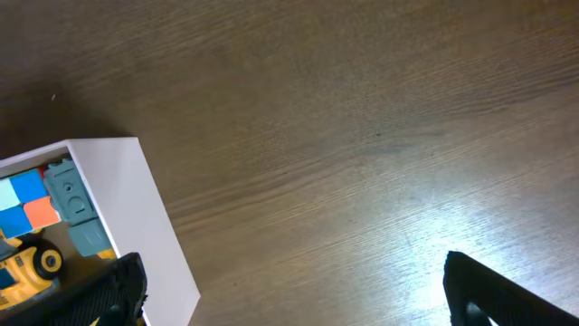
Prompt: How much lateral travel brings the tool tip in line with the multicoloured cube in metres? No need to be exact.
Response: left: 0.23m

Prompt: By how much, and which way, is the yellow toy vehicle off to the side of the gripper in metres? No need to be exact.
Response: left: 0.24m

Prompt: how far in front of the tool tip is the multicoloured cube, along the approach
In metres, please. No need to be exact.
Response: 0.14m

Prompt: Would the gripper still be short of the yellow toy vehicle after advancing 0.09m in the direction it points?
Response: yes

